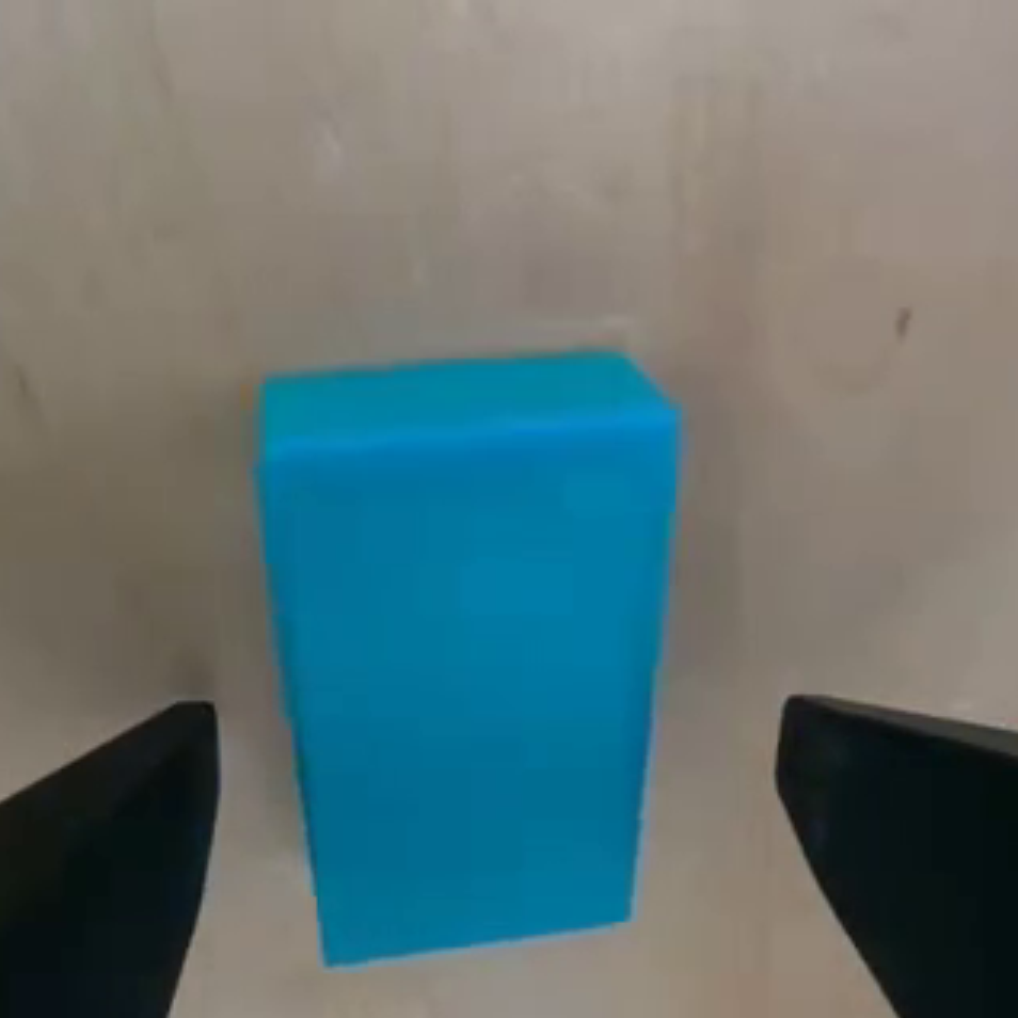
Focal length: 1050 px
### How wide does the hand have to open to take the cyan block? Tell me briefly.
It measures about 1.3 in.

